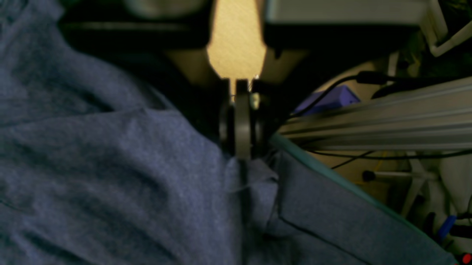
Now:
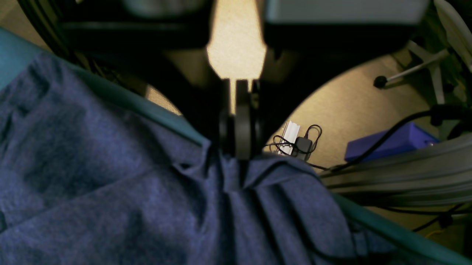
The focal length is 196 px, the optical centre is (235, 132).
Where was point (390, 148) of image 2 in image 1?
[325, 104]
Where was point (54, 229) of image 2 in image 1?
[40, 115]
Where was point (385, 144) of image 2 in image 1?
[323, 101]
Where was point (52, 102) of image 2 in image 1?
[33, 13]
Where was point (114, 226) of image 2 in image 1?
[90, 121]
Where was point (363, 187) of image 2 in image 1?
[299, 134]
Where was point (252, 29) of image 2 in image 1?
out of view
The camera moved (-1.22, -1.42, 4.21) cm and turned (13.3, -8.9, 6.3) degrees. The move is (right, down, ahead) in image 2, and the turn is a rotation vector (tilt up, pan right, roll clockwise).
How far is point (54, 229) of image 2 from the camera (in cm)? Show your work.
Same point in image 1: (40, 115)
Lens distortion: small
Without the rotation = (40, 115) rotated by (-13.3, 8.9, -6.3) degrees = (92, 178)
Parallax in y = 178 − 229 = -51 px
Pixels from centre = 178 − 132 = 46 px
Depth = (focal length × move down − pixels from centre × move ahead) ÷ parallax = (196 × (-1.42) − 46 × 4.21) ÷ (-51) = (-278.32 − 193.66) ÷ (-51) = -471.98 ÷ (-51) = 9.3 cm
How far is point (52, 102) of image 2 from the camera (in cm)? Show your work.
Same point in image 1: (33, 13)
Lens distortion: too large to triangulate
Depth by eye ≈ 11.1 cm
